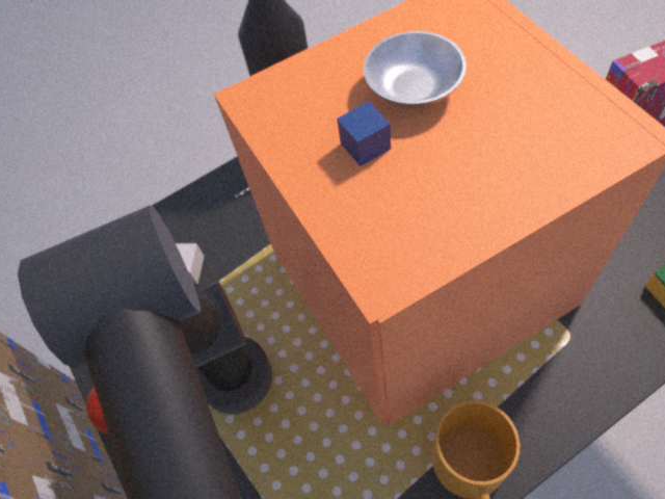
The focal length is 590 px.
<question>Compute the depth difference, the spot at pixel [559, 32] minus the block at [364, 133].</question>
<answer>142.0 cm</answer>
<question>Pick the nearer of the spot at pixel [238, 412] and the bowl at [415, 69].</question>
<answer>The bowl at [415, 69]</answer>
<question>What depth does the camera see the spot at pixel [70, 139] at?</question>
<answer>191.8 cm</answer>
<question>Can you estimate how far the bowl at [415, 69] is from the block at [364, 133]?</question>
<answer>12.0 cm</answer>
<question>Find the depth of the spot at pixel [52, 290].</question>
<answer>32.6 cm</answer>
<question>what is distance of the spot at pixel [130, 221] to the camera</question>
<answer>34.5 cm</answer>
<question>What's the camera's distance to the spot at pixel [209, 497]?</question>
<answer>31.2 cm</answer>
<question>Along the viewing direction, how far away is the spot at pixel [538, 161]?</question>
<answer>51.4 cm</answer>
